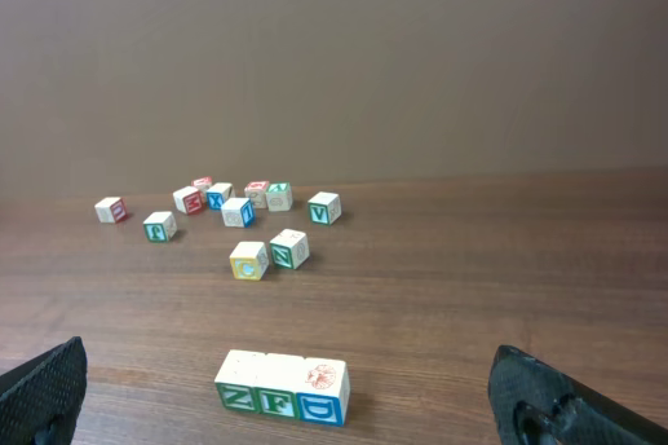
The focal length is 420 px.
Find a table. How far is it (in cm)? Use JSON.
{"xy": [499, 277], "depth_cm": 38.4}
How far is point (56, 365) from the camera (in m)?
0.08
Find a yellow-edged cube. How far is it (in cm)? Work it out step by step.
Position in the image: (250, 260)
Endpoints: (230, 260), (269, 260)
Span in pixels = 269 - 230 = 39 px
Physical span ≈ 4.1 cm
Depth = focal length × physical span / span in pixels = 420 × 4.1 / 39 = 44.2 cm
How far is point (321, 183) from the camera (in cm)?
64.8
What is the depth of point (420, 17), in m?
0.51
